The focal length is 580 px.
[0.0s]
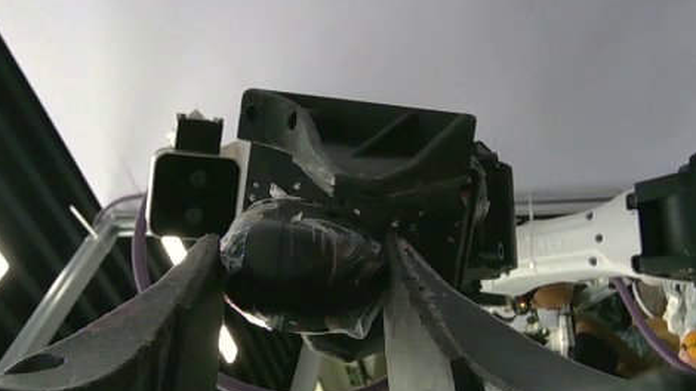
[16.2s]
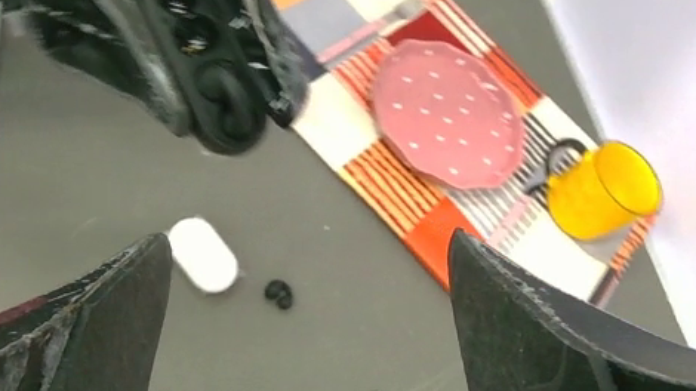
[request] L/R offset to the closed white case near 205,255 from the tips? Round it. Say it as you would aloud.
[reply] left: four inches
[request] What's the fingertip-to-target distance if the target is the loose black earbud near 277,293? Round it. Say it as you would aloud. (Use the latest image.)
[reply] fourteen inches
